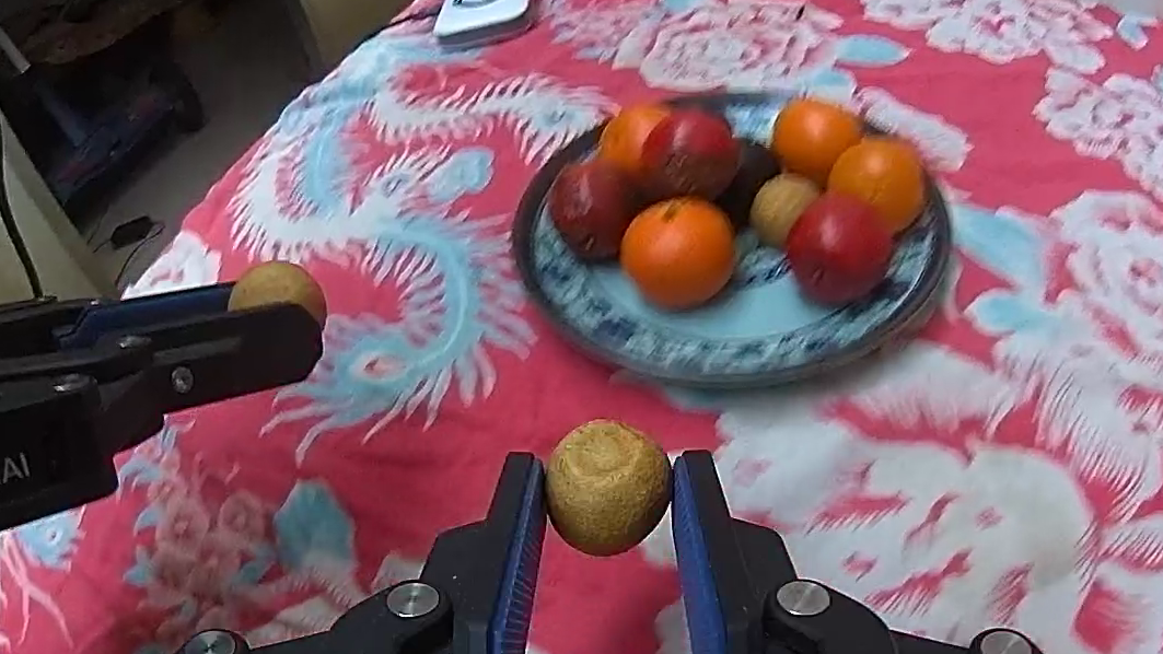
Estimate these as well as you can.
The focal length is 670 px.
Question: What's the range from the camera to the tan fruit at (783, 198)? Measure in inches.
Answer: 8.1 inches or so.

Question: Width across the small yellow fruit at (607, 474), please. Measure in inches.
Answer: Maybe 0.8 inches.

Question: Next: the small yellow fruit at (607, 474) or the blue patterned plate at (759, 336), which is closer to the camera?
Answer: The small yellow fruit sits closer.

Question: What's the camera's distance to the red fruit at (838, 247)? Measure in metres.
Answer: Looks like 0.181 metres.

